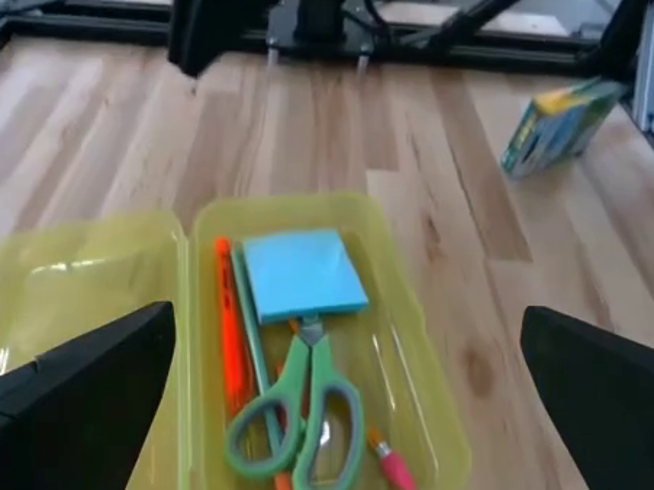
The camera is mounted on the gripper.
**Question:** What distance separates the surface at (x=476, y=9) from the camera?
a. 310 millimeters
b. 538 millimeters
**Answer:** b.

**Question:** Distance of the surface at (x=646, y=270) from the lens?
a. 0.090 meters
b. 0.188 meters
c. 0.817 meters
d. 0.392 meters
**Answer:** d.

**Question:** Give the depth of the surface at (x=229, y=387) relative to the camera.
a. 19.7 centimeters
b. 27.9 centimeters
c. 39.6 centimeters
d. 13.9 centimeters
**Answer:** b.

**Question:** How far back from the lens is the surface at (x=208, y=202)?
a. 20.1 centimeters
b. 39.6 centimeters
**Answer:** b.

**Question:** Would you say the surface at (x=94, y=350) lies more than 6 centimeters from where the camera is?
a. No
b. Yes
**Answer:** b.

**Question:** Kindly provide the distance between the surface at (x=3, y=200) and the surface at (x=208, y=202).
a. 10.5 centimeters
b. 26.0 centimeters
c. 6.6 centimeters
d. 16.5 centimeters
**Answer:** d.

